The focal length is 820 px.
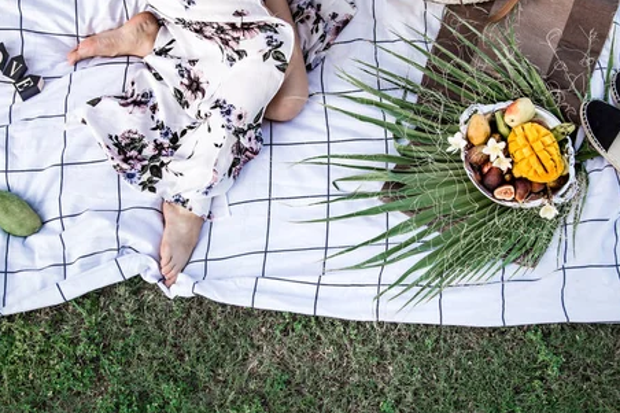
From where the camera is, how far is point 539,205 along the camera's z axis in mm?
2417

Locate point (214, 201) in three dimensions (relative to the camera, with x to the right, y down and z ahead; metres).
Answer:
(-0.32, -0.02, 2.73)

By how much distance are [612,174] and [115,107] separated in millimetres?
1616

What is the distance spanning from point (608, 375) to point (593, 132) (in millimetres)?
773

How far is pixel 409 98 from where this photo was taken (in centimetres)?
280

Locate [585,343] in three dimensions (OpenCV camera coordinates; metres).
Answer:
(0.88, 0.44, 2.66)

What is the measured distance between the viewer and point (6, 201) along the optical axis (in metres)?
2.65

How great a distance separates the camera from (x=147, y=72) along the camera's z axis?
2.72 m

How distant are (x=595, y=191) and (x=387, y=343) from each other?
827mm

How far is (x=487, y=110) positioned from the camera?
2460mm

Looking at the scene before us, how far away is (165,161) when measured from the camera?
2.68 m

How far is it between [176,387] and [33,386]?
48 centimetres

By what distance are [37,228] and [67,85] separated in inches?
20.1

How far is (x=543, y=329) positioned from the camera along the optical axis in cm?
268

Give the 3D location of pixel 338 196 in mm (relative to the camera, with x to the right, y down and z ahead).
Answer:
(92, -31, 2692)

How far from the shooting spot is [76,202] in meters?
2.71

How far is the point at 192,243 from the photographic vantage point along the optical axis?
269 cm

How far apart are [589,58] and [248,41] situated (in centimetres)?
107
